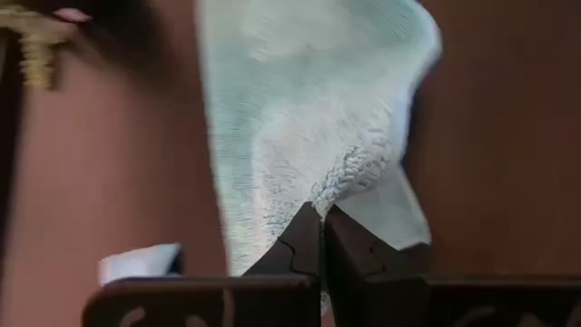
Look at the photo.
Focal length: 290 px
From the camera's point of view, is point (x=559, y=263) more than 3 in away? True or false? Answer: True.
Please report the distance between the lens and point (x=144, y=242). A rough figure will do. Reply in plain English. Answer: It's roughly 10 in from the lens.
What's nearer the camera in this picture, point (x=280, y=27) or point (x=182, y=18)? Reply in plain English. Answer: Pretty sure it's point (x=280, y=27).
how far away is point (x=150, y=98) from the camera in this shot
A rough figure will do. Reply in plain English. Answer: Its depth is about 11 in.
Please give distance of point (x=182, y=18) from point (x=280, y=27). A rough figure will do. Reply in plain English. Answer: ~5 in
